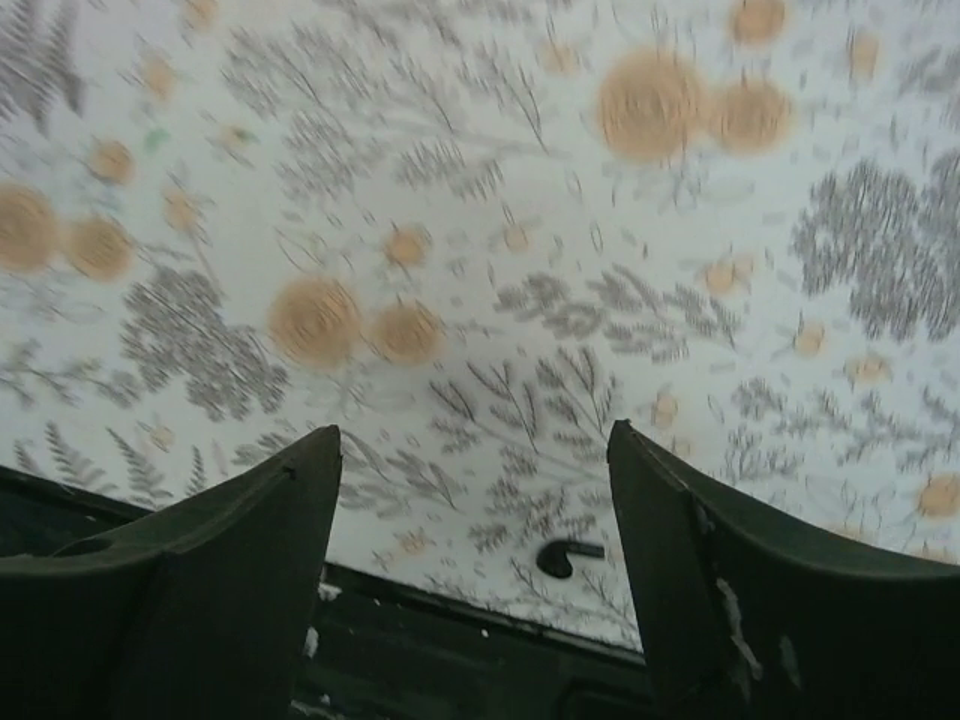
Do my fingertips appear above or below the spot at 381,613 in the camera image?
Above.
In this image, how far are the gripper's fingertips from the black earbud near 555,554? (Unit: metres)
0.145 metres.
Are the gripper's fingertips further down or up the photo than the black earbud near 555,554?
Up.
